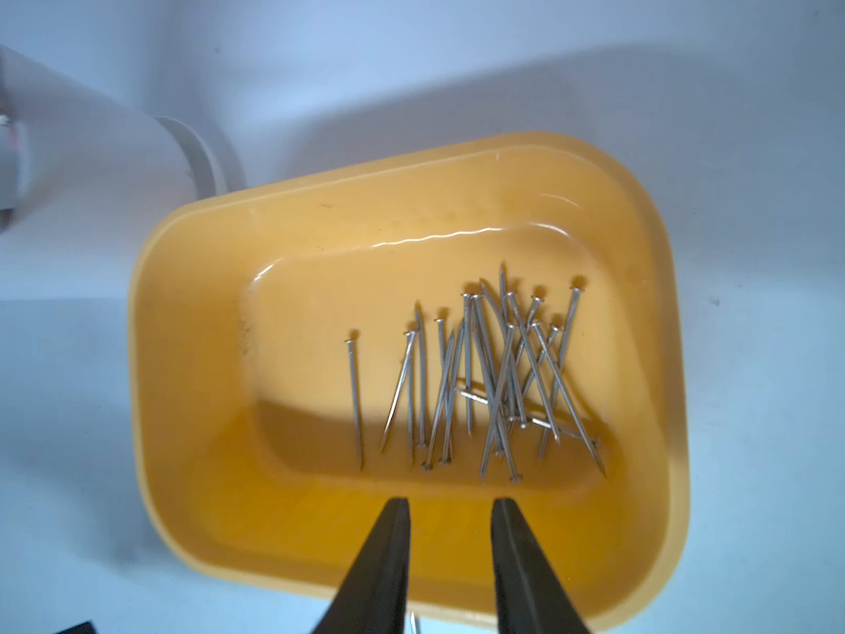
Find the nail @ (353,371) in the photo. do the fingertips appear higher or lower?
The fingertips are lower in the photo.
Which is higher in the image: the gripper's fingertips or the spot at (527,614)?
The gripper's fingertips are higher in the image.
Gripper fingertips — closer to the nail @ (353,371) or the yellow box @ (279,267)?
The nearer one: the nail.
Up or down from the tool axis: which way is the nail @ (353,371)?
Go down.
